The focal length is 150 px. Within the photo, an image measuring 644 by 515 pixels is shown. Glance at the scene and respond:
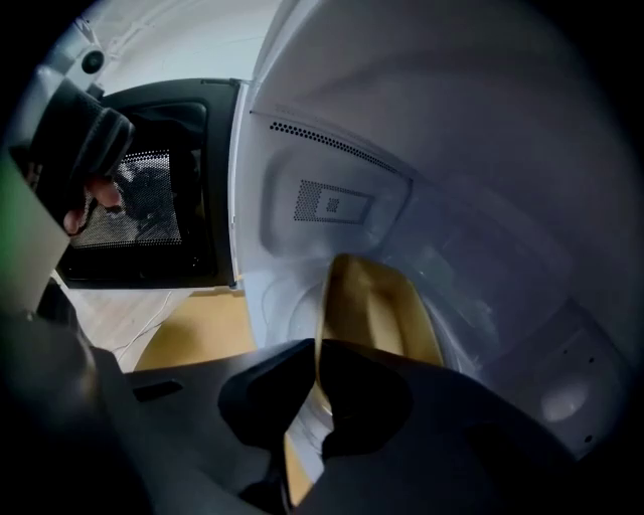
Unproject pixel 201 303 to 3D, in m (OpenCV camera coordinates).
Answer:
(-0.170, 0.057, 0.179)

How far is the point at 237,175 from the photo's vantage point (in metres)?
0.112

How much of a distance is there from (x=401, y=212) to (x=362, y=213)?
8.5 centimetres

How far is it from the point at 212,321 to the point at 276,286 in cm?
10.0

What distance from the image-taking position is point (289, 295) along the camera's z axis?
0.590ft

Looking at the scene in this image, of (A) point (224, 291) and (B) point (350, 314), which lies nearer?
(B) point (350, 314)

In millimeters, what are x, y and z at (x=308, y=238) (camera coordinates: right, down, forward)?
(-19, -35, 219)

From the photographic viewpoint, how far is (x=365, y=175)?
0.610 feet

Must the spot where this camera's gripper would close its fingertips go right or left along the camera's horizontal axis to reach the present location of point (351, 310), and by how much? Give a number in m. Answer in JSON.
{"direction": "right", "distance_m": 0.040}

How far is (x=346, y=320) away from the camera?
0.509ft

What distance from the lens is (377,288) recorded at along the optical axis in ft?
0.621

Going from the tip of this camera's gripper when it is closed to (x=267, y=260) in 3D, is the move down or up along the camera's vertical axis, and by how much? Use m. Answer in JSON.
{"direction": "up", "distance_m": 0.057}

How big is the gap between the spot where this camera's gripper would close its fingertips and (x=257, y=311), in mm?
76

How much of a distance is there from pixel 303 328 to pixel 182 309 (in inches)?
6.83

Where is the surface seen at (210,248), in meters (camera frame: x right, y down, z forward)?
(-0.129, -0.017, 0.154)

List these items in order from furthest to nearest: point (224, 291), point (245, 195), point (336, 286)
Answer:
point (224, 291) > point (336, 286) > point (245, 195)

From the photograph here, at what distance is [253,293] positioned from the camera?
0.166 metres

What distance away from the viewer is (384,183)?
21.0 cm

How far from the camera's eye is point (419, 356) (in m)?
0.132

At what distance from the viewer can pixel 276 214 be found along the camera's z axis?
0.539 ft

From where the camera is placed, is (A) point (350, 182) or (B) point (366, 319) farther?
(A) point (350, 182)

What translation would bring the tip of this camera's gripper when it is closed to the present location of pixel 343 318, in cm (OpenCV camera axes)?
(3.0, 0.6, 4.9)

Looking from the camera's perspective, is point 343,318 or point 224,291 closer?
point 343,318

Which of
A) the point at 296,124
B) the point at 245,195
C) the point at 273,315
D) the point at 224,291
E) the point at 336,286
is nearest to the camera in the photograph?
the point at 296,124

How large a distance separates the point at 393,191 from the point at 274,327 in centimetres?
26.6

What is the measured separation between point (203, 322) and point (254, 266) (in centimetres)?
10.3

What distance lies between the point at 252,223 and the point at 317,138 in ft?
0.343
